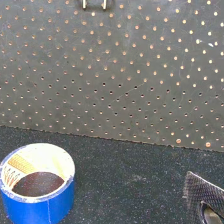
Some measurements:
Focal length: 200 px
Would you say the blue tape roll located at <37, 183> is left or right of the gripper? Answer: Left
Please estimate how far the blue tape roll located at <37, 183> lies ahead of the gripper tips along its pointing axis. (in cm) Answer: 12.8 centimetres
